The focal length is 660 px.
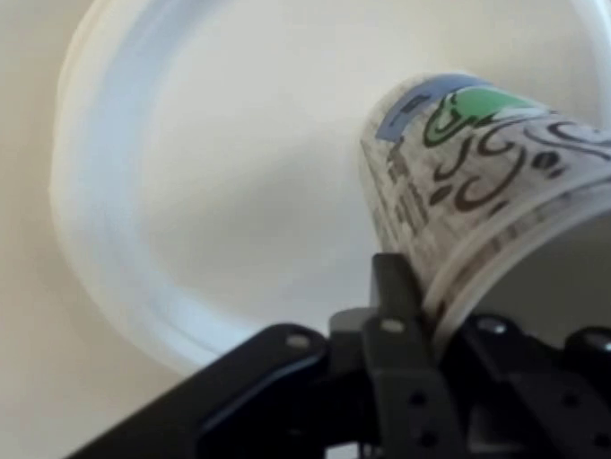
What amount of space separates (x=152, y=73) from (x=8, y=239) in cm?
8.6

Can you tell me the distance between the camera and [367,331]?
126 mm

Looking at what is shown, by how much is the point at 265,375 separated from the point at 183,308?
165 mm

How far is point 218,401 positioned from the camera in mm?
102

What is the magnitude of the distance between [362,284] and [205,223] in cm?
7.6

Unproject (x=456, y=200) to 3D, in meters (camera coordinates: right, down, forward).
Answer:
(0.034, -0.007, 0.152)

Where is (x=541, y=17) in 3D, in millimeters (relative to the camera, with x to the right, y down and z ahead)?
(86, -78, 243)

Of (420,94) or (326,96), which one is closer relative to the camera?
(420,94)

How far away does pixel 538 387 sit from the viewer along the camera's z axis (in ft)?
0.332

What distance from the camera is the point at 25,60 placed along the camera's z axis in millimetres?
217

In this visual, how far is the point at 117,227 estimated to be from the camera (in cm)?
24.2

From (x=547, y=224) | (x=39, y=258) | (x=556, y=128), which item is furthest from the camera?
(x=39, y=258)

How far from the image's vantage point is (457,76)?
0.216 meters

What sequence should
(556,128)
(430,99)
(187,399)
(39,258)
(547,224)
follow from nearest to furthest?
1. (187,399)
2. (547,224)
3. (556,128)
4. (430,99)
5. (39,258)

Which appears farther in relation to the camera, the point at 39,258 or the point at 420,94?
the point at 39,258

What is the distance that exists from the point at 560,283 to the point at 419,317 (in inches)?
2.87

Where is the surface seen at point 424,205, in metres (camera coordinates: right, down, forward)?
(0.029, -0.006, 0.162)

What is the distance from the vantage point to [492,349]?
0.121 meters

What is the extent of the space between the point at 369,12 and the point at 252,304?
0.128m

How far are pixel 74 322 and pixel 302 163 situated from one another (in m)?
0.115

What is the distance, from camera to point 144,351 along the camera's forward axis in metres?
0.263

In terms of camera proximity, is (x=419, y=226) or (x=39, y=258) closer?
(x=419, y=226)

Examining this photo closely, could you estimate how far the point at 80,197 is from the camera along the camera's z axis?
22.6 centimetres
